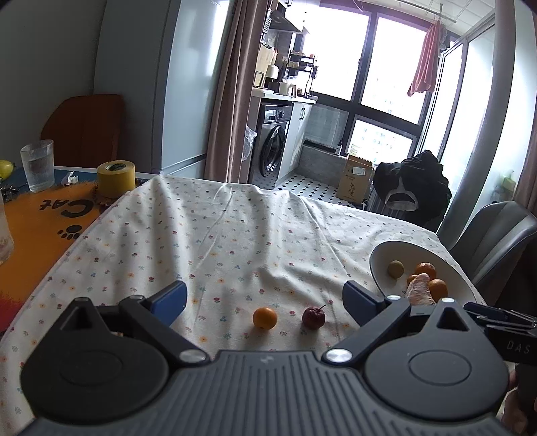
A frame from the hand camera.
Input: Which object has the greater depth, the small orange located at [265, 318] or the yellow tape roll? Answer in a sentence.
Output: Measured from the camera, the farther of the small orange located at [265, 318] and the yellow tape roll is the yellow tape roll.
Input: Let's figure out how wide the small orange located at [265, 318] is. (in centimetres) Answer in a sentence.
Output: Measured across, the small orange located at [265, 318] comes to 2.5 centimetres.
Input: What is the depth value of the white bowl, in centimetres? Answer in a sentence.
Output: From where the picture was taken, the white bowl is about 37.3 centimetres away.
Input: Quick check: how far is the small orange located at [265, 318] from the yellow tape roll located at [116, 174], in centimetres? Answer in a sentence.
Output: Measured point to point, the small orange located at [265, 318] and the yellow tape roll located at [116, 174] are 36.1 centimetres apart.
